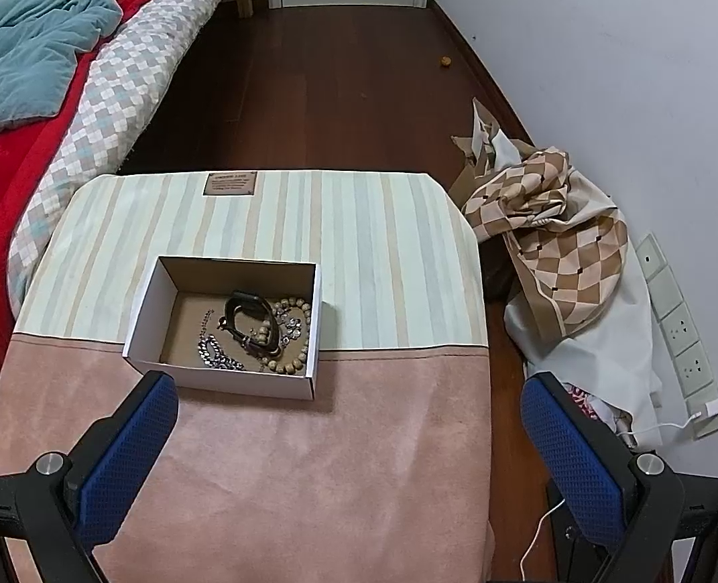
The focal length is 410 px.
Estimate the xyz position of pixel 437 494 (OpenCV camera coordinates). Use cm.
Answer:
(7.7, 20.1, 36.6)

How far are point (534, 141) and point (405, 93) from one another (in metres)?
0.564

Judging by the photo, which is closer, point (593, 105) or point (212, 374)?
point (212, 374)

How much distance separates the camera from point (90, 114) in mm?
627

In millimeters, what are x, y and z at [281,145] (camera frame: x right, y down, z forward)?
(-257, -486, 1301)

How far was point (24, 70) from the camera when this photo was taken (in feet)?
1.826

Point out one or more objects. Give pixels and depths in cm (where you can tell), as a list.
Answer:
- small table (251, 472): 36.8 cm
- white cardboard box (218, 373): 35.6 cm
- black watch (248, 315): 45.6 cm
- wooden bead bracelet (295, 338)

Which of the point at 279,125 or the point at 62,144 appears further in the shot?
the point at 279,125

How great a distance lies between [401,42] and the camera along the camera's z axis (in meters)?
1.769

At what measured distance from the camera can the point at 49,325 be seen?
0.426 m

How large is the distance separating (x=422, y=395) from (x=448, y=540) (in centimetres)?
15.6

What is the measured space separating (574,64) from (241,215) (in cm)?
100.5

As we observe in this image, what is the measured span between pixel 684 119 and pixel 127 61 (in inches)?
47.99

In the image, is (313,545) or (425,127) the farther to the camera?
(425,127)

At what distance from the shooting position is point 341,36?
177.2cm

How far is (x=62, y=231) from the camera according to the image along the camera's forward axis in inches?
19.78

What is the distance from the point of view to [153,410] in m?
0.096

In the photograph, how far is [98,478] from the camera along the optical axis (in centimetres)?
6.7
